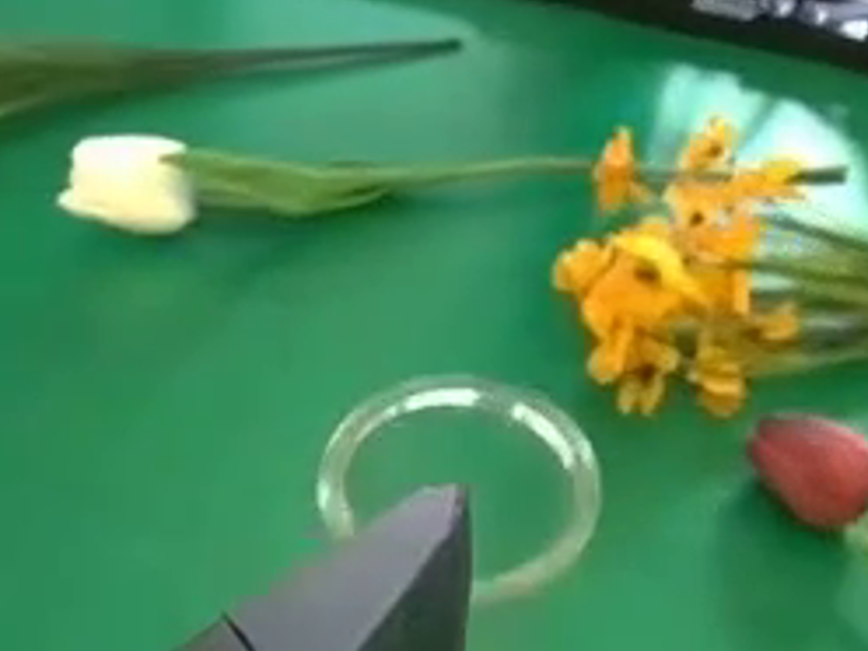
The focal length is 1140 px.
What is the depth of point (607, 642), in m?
0.33
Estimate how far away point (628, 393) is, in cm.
40.1
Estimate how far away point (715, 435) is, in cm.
40.1
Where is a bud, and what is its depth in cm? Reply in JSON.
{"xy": [817, 467], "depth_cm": 36.0}
